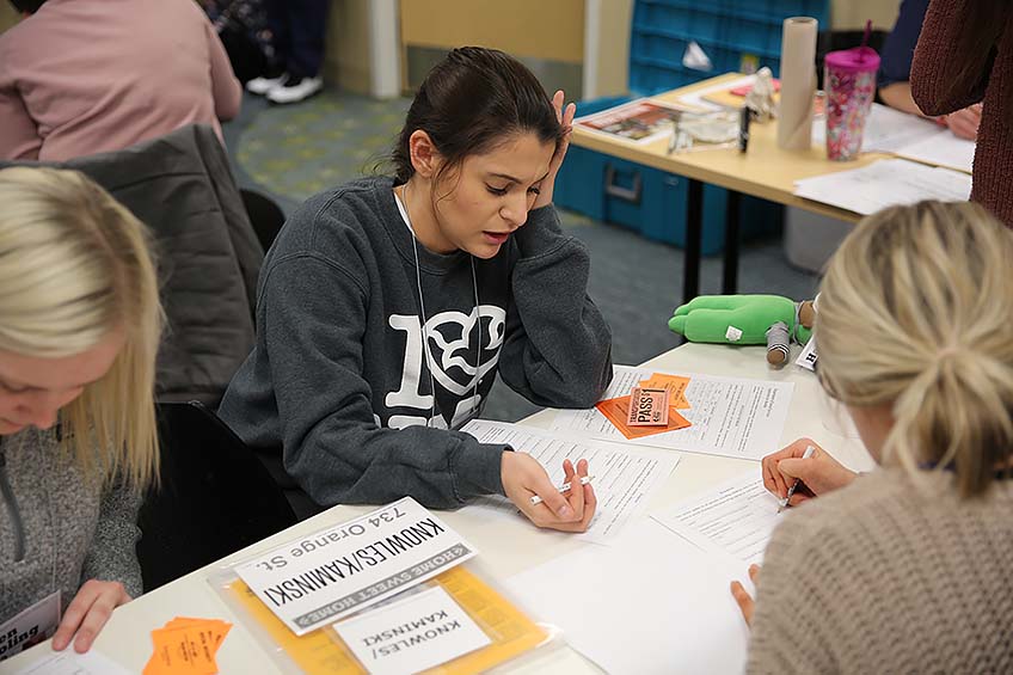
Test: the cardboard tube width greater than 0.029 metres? Yes.
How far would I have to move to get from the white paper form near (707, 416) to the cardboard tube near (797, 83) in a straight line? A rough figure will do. 1.0 metres.
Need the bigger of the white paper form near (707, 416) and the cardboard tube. The white paper form.
